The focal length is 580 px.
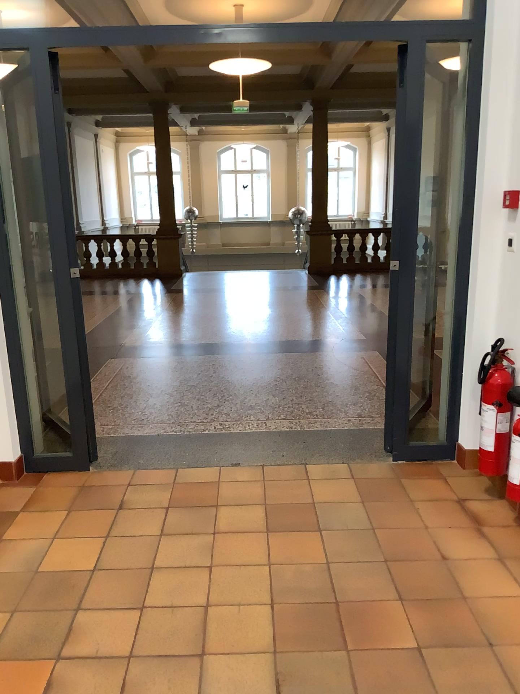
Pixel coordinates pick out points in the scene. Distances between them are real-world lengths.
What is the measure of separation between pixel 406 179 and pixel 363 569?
6.42ft

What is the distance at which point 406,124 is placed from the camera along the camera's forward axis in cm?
298

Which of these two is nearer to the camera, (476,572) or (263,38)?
(476,572)

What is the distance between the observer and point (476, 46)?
285 centimetres

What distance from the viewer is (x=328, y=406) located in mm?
4340

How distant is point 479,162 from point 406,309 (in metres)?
0.88

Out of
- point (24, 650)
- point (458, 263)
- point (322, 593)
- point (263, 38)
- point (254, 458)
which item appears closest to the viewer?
point (24, 650)

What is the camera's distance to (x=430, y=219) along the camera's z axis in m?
3.98

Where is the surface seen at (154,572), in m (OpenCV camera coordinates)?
(-0.44, 0.98, 2.44)

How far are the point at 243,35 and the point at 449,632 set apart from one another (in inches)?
113

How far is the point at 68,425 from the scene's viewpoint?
3293mm

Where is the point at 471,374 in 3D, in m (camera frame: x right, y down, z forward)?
(1.17, 0.19, 3.16)

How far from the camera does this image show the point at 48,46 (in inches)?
113

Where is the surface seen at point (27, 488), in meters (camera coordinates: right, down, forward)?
(-1.27, 0.81, 3.16)

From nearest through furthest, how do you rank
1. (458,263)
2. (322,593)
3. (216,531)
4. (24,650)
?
1. (24,650)
2. (322,593)
3. (216,531)
4. (458,263)

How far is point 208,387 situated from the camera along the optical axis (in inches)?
188

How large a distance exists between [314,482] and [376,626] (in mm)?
1116

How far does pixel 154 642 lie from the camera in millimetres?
2055

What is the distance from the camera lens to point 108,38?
115 inches

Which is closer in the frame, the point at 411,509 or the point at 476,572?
the point at 476,572

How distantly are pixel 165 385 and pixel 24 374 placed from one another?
164 centimetres

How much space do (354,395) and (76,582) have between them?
107 inches
